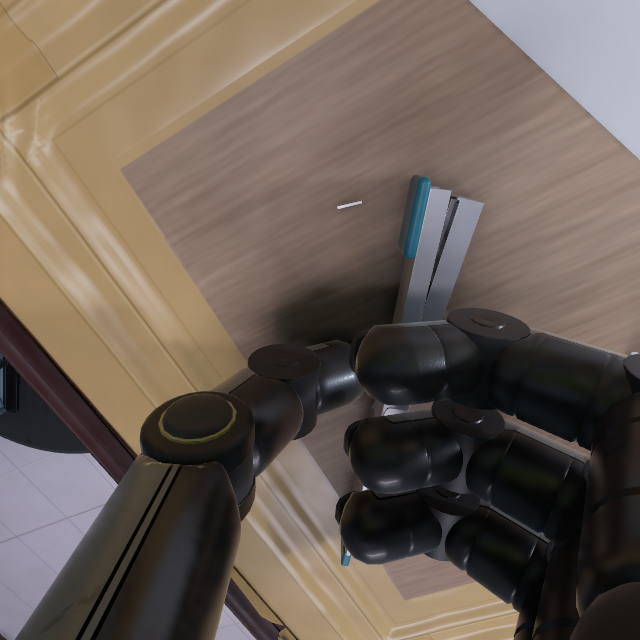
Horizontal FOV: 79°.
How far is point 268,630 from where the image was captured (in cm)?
28.9

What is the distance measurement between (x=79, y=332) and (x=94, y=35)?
0.11 meters

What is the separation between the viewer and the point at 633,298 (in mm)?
152

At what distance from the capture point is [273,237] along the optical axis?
0.15 m

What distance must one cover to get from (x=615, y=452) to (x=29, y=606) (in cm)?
228.2

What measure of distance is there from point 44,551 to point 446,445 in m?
1.90

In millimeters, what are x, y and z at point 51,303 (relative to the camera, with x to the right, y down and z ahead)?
(-111, -7, 159)

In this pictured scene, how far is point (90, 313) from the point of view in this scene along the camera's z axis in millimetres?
160

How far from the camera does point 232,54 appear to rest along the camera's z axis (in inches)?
4.97

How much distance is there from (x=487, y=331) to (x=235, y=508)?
74 mm

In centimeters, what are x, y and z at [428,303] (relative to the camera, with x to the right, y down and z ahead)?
(4.0, -0.6, 14.1)

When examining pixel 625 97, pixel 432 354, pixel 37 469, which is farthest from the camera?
pixel 37 469

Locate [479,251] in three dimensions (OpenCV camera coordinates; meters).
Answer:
(0.061, -0.026, 0.148)

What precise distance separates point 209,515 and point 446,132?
0.14m

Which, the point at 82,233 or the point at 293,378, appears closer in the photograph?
the point at 293,378

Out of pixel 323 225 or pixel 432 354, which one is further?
pixel 323 225

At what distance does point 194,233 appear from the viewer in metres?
0.15

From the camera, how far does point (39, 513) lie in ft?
4.47

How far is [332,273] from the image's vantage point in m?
0.15

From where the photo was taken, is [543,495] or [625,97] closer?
[543,495]

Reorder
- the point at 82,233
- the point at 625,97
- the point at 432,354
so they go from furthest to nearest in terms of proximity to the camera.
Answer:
1. the point at 82,233
2. the point at 625,97
3. the point at 432,354

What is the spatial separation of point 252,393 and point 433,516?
69 millimetres

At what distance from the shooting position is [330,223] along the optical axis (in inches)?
5.76
